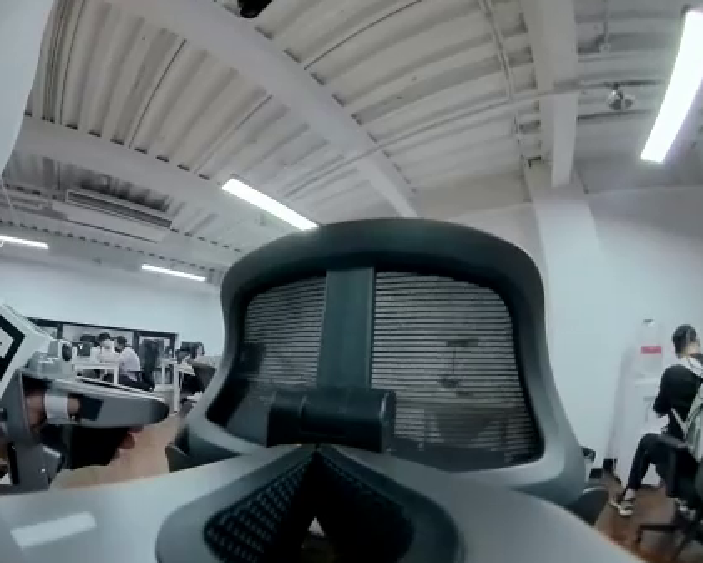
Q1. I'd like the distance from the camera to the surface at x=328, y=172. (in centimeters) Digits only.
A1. 224.6

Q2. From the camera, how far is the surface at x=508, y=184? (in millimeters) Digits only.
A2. 2521

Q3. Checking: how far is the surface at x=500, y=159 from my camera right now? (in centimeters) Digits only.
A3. 235.5

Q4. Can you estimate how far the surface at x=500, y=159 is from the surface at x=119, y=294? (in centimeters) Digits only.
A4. 599.4

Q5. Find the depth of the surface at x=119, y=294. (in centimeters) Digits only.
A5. 352.0

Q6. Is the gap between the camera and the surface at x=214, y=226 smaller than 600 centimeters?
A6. yes

